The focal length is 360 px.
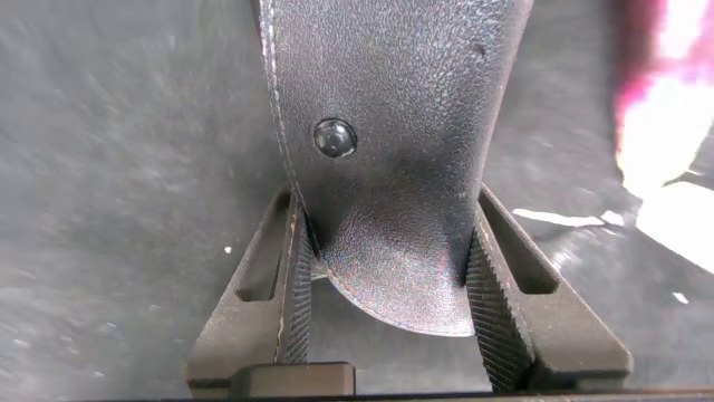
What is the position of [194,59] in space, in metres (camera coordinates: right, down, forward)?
(-0.060, -0.054, 0.139)

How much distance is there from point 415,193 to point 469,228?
1.9cm

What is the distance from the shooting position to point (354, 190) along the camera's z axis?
0.084 metres

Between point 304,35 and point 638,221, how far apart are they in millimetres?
290

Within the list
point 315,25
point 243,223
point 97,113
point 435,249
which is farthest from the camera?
point 243,223

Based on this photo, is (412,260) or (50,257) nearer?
(412,260)

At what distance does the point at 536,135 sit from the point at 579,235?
0.093 m

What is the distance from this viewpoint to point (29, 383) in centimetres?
18.1

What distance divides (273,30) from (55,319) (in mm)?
185

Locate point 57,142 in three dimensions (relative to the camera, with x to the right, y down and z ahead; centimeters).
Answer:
(-11.3, -2.2, 13.8)

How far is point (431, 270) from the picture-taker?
0.097 m

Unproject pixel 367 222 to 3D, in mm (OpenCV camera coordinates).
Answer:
(4, 6, 90)

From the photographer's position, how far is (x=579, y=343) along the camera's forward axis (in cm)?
6.4

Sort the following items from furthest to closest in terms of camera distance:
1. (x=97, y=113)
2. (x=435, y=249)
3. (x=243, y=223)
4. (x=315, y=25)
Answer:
(x=243, y=223), (x=97, y=113), (x=435, y=249), (x=315, y=25)

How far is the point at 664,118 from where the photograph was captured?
0.180 metres

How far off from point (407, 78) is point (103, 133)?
0.431 feet

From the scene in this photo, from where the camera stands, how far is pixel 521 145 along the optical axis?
19.8 cm

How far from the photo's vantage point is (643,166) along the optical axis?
0.218 metres

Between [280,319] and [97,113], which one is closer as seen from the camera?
[280,319]

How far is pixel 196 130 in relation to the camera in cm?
15.0

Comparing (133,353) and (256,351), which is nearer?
(256,351)

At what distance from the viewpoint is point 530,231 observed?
230 mm

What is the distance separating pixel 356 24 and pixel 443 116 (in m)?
0.024
